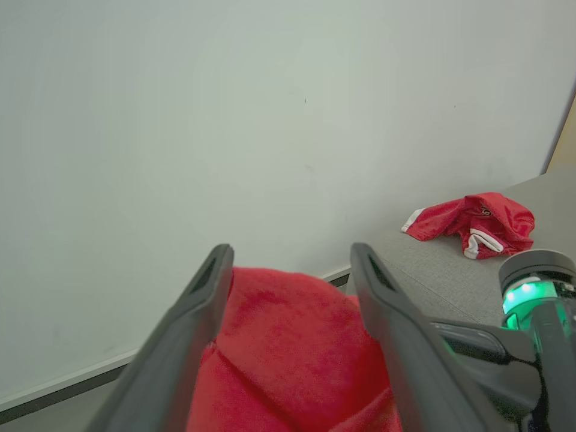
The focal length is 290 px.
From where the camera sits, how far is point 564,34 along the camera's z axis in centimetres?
108.4

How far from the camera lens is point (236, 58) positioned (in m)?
0.56

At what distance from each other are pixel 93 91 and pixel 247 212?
0.38 metres

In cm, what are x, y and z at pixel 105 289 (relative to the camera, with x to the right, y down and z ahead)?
(-38.6, 15.6, 60.6)

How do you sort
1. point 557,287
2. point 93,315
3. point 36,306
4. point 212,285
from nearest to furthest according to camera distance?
point 212,285 → point 557,287 → point 36,306 → point 93,315

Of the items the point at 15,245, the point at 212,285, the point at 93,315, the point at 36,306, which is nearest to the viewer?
the point at 212,285

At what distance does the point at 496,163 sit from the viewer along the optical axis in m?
1.21

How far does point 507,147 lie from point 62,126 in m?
1.47

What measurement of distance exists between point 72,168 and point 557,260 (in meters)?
0.64

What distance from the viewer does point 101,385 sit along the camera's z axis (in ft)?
2.21

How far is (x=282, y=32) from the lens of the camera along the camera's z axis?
0.59 metres

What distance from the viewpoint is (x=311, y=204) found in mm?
802

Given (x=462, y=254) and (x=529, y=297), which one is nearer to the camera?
(x=529, y=297)

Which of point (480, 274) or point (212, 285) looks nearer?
point (212, 285)

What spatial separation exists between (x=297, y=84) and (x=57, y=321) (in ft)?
2.34

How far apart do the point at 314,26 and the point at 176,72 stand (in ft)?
0.99

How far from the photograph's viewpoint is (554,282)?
0.17 m

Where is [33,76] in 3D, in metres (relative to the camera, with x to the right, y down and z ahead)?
(-0.381, -0.210, 0.429)

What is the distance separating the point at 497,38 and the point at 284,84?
0.76 meters

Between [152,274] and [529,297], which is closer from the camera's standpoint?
[529,297]

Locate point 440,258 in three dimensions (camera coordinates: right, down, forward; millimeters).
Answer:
(290, 81, 555)

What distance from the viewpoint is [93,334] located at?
0.63m

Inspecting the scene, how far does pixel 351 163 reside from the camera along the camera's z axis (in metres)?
0.81
